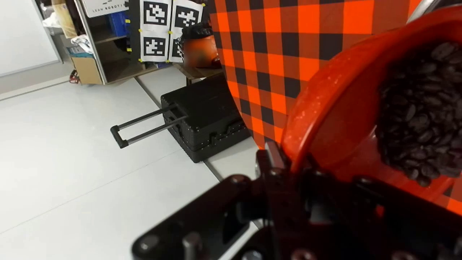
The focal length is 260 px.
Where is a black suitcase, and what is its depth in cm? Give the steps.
Position in the image: (202, 119)
Endpoints: (163, 94), (193, 161)
Span in pixels = √((193 - 163)² + (161 - 94)²) = 73 px
Real span ≈ 46.7 cm
Depth = focal length · real span / span in pixels = 260 · 46.7 / 73 = 166.3 cm
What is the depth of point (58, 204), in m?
1.434
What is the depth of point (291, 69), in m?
0.495
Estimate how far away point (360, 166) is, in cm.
22.1
